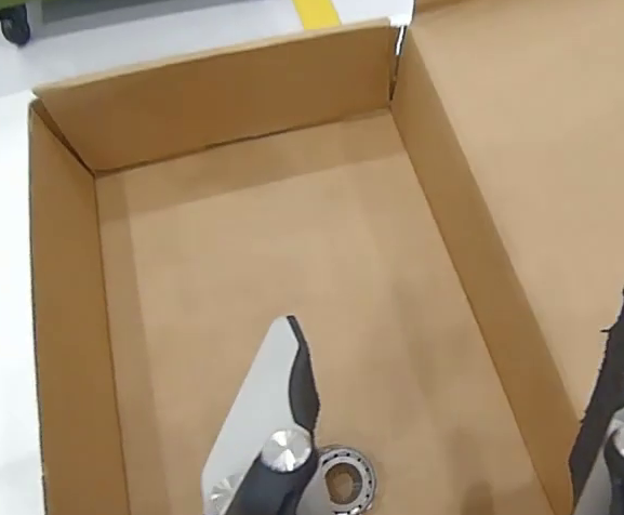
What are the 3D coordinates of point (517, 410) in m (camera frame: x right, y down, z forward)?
(0.103, 0.079, 0.248)

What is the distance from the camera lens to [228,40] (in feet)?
4.692

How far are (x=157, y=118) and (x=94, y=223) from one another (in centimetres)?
7.4

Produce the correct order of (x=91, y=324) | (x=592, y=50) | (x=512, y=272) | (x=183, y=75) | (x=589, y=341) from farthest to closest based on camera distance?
(x=183, y=75) → (x=91, y=324) → (x=592, y=50) → (x=512, y=272) → (x=589, y=341)

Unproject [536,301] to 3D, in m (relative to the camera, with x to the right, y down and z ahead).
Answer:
(0.097, 0.018, 0.216)

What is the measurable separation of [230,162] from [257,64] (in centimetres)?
6.6

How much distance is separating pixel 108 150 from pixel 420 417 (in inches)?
9.83

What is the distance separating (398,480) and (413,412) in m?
0.036

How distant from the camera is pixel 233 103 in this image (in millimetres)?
351

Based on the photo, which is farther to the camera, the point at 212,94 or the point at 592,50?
the point at 212,94

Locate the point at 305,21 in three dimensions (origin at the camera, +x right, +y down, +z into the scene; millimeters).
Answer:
(-16, -603, 1434)

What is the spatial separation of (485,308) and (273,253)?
13.2 centimetres

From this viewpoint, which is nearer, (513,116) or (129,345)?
(513,116)

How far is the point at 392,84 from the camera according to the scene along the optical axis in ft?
1.161

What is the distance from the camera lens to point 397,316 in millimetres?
293

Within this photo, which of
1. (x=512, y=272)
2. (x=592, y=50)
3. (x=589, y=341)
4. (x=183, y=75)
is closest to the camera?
(x=589, y=341)

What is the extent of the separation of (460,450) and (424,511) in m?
0.035

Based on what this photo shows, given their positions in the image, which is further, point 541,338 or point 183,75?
point 183,75

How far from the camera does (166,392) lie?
0.294 metres

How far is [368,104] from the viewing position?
0.366 meters

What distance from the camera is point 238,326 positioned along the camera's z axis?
307 mm

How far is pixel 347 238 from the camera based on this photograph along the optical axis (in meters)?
0.325

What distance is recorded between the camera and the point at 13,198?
0.388m
